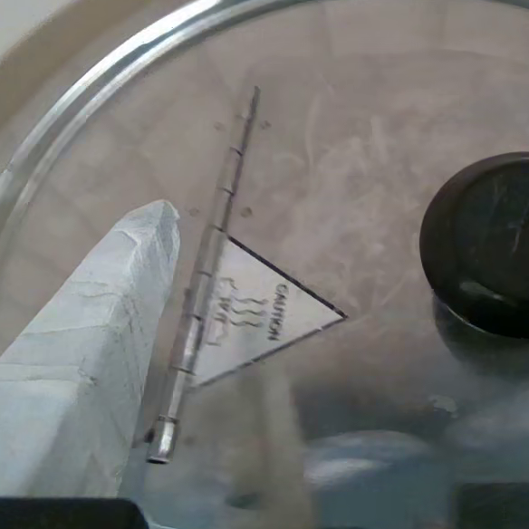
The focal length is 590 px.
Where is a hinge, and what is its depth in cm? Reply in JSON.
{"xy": [204, 275], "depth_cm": 15.6}
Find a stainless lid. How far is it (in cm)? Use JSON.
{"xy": [348, 138], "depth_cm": 17.2}
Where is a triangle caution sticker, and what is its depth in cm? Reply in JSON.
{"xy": [260, 321], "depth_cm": 15.0}
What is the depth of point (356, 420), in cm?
13.7
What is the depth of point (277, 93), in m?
0.183
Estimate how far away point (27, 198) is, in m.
0.171
